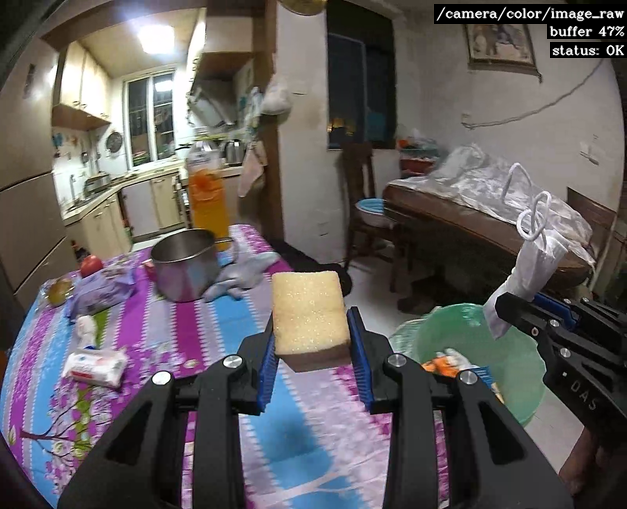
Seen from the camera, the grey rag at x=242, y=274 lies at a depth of 40.7 centimetres.
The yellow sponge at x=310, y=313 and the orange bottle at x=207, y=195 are 47.5 centimetres apart.
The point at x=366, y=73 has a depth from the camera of 146.3 centimetres.
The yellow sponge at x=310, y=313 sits 10.1 centimetres from the camera.
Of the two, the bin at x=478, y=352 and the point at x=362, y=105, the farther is the point at x=362, y=105.
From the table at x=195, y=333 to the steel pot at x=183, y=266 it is 11.2 centimetres.
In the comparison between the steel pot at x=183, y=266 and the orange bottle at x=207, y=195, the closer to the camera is the steel pot.
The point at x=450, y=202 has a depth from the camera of 87.1 centimetres.
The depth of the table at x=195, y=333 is 32.4 centimetres.
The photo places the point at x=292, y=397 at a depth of 24.3 centimetres.
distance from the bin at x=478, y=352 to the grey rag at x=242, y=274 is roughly 47.0 centimetres
